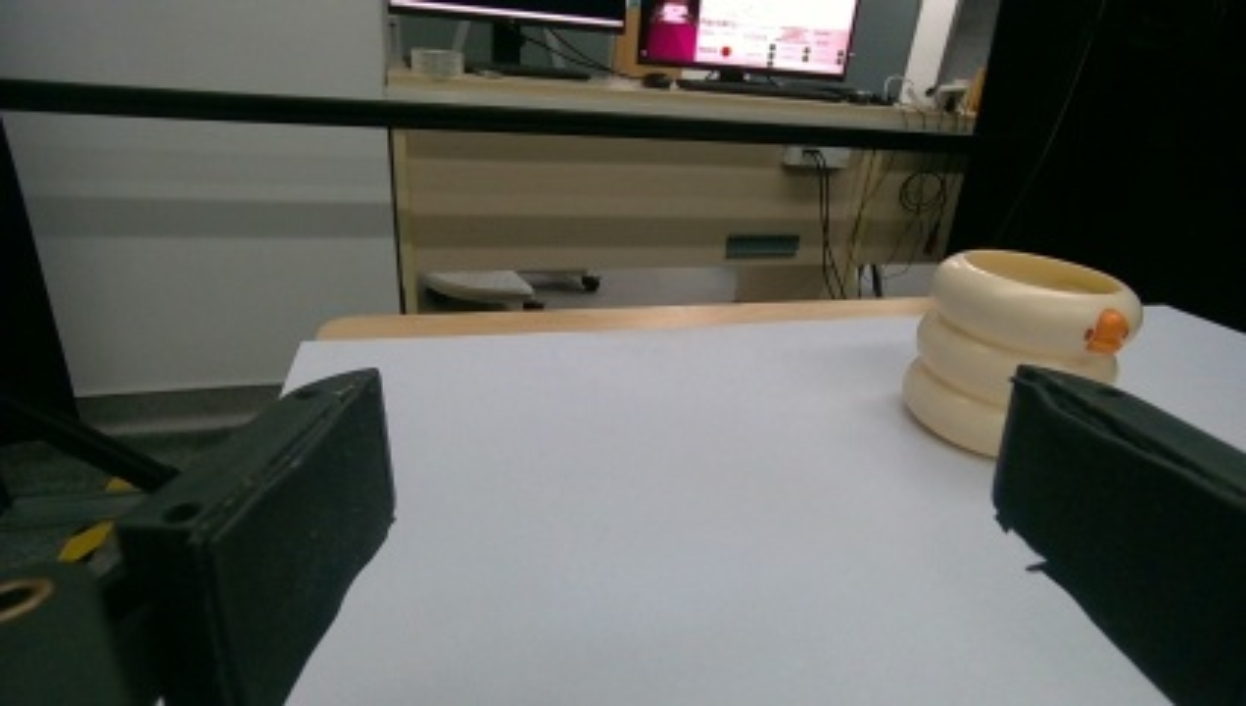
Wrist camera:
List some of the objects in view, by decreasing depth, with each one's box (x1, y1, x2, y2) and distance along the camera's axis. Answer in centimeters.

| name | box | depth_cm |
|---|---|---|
| white office chair | [420, 271, 599, 309] | 196.5 |
| black keyboard | [676, 79, 858, 103] | 168.4 |
| wooden desk | [388, 71, 973, 312] | 156.9 |
| black keyboard | [464, 62, 591, 82] | 153.4 |
| cream ribbed bowl | [902, 250, 1143, 456] | 32.9 |
| wooden desk | [285, 300, 1246, 706] | 30.3 |

